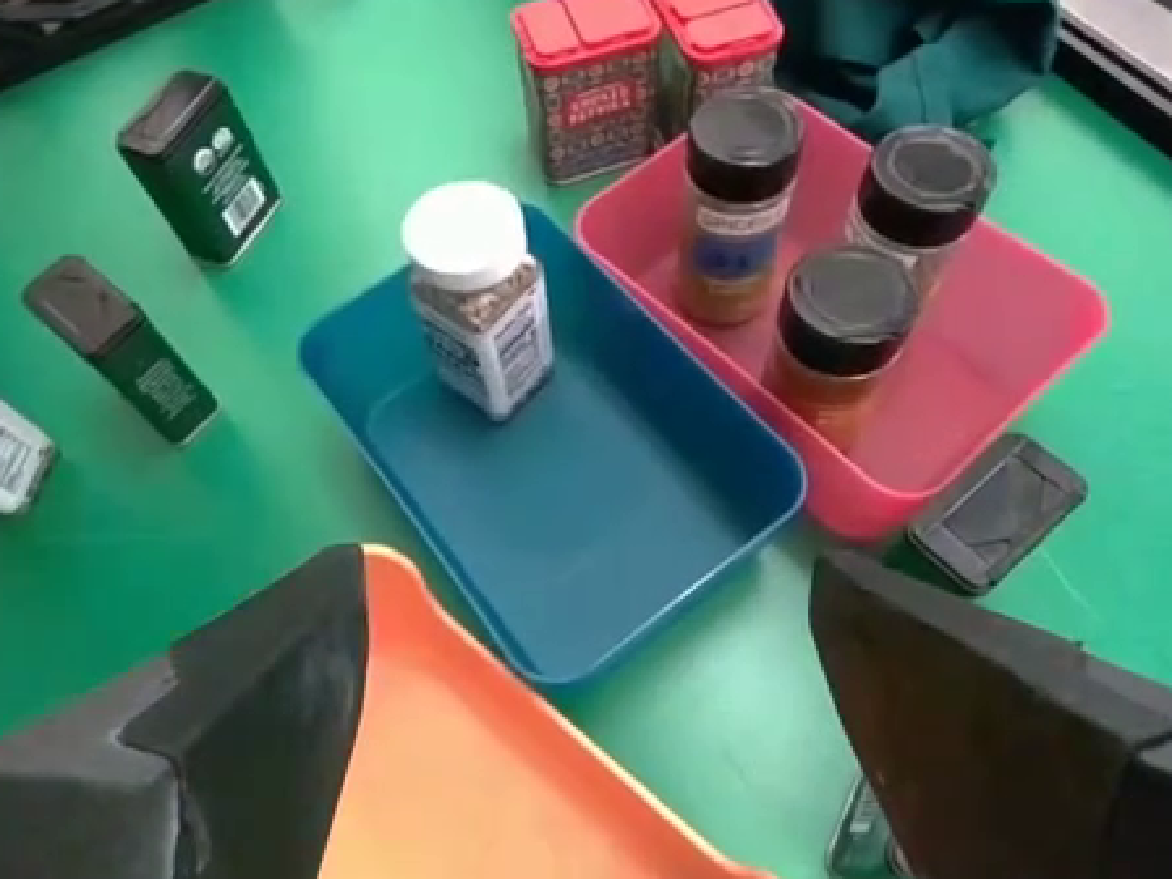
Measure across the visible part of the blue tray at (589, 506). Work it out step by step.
Physical size ≈ 13.8 cm
Opposite edges: (419, 528), (670, 336)
Apparent size = √((670 - 419)² + (528 - 336)²) = 316 px
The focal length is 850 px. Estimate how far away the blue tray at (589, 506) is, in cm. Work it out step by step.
Distance = focal length × physical size / apparent size = 850 × 13.8 / 316 = 37.1 cm
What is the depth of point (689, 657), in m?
0.343
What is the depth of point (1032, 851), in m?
0.067
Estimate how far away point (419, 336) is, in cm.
39.8
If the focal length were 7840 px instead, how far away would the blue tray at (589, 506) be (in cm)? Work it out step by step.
Distance = focal length × physical size / apparent size = 7840 × 13.8 / 316 = 342.4 cm
